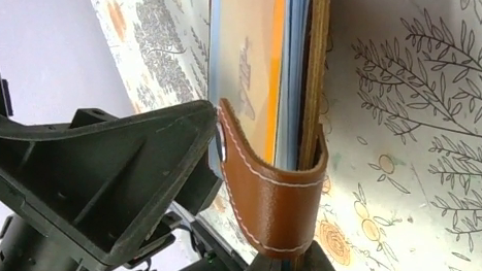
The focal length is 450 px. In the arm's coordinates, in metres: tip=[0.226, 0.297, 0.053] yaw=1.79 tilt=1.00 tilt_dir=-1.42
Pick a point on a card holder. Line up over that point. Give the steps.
Card holder: pixel (275, 195)
Spot straight below the gripper: (403, 189)
Error right in the picture ≈ 0.015 m, after correcting for the viewing angle (in raw pixels, the point is left of the landing spot)
Error up in the picture ≈ 0.047 m
Picture right, in the arm's axes = (cos(yaw), sin(yaw)) = (cos(1.79), sin(1.79)) = (-0.217, 0.976)
Picture up, in the arm's axes = (-sin(yaw), cos(yaw)) = (-0.976, -0.217)
Move = error right × picture right + error up × picture up = 0.015 × (-0.217, 0.976) + 0.047 × (-0.976, -0.217) = (-0.049, 0.004) m
New position = tip + move = (0.226, 0.297) + (-0.049, 0.004) = (0.177, 0.301) m
Length of the move = √((-0.049)² + 0.004²) = 0.049 m
Already lined up (within 0.02 m)? 0.049 ≥ 0.02, so no
